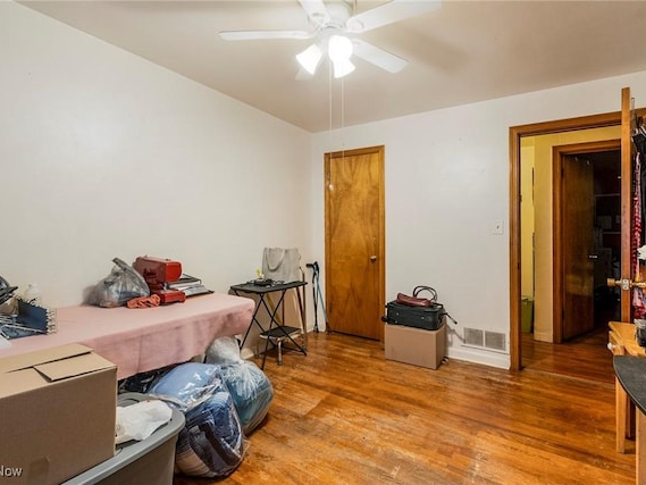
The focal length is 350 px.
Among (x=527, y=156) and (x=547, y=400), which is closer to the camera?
(x=547, y=400)

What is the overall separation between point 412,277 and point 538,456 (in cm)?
188

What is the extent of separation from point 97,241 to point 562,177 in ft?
14.2

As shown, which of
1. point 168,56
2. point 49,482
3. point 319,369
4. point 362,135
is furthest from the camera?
point 362,135

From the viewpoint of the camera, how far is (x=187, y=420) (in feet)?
5.33

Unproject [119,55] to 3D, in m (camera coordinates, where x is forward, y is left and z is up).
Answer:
(2.27, 1.33, 1.23)

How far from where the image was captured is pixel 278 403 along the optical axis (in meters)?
2.44

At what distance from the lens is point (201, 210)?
2.83m

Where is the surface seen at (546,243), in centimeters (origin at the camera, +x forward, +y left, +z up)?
(380, -246, -1)

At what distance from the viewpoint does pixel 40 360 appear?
114 centimetres

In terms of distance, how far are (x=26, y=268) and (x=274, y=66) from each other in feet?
6.45

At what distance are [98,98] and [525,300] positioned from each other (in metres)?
4.52

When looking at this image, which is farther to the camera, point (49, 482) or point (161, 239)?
point (161, 239)

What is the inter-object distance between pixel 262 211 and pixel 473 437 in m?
2.51

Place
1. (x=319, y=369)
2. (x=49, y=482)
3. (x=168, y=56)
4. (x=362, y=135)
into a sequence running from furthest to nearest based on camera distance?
(x=362, y=135) → (x=319, y=369) → (x=168, y=56) → (x=49, y=482)

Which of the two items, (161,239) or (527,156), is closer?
(161,239)

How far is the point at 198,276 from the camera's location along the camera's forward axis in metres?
2.81

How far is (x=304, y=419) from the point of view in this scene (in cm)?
223

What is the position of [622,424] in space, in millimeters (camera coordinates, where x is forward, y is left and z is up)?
(1850, -1603, -971)

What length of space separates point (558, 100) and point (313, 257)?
2.80 meters

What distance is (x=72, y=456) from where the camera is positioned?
1019mm

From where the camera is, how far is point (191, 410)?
1635mm

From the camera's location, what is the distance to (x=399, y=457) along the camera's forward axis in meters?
1.87
